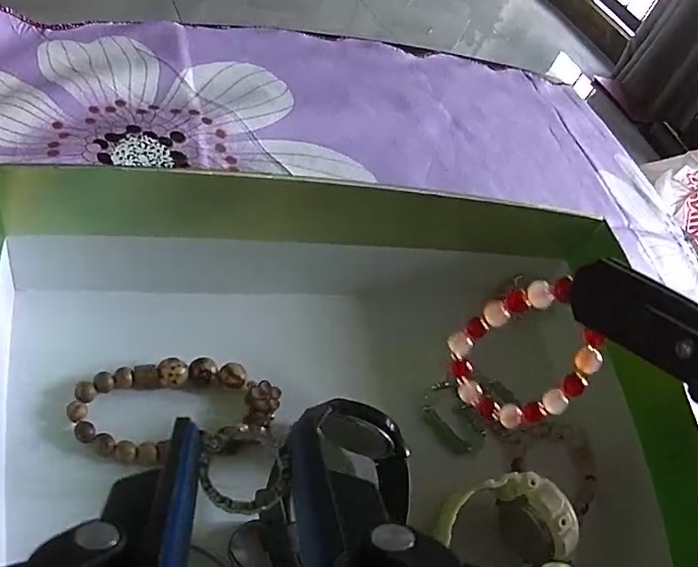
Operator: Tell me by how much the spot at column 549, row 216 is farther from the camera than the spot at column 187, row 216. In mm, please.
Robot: Approx. 60 millimeters
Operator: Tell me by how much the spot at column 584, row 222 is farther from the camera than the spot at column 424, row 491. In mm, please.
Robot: Approx. 39 millimeters
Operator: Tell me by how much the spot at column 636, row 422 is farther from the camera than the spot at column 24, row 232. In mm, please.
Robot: Approx. 70 millimeters
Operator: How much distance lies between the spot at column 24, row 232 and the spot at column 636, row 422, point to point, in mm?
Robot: Approx. 278 millimeters
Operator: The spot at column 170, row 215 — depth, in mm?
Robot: Approx. 182 millimeters
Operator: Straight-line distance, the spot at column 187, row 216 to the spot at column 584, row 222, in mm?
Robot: Approx. 189 millimeters
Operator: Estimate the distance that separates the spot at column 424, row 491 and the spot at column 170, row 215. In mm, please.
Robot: Approx. 149 millimeters
